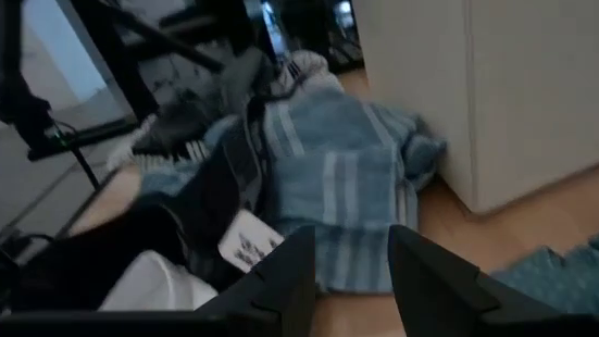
- larger camera distance the spot at column 585, row 294 or the spot at column 379, row 183: The spot at column 379, row 183
- depth at the spot at column 123, row 187: 53.2 centimeters
- the spot at column 585, row 20 depth (from camera): 21.1 centimeters
- 3D dist the spot at column 379, row 183 to the spot at column 391, row 197: 1.4 centimeters
- lens-to-spot at column 438, row 110 distance: 26.8 centimeters
- camera-to-spot at column 391, row 197 distance: 25.7 centimeters
- direct distance the spot at column 585, row 20–the spot at column 375, row 204: 17.7 centimeters
- the spot at column 375, row 204 depth (from camera): 25.5 centimeters
